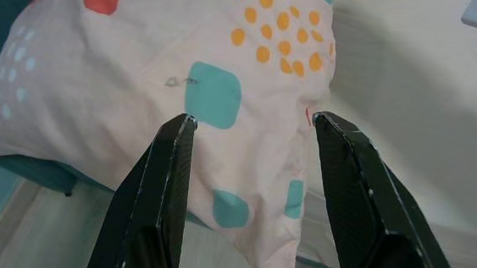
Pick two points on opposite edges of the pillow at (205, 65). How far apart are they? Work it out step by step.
Real size ≈ 33.5 cm
Edges: (12, 26), (328, 90)
Size in pixels = √((328 − 12)² + (90 − 26)²) = 322 px
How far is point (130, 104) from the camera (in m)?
0.287
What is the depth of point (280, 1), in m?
0.330
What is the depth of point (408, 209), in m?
0.071
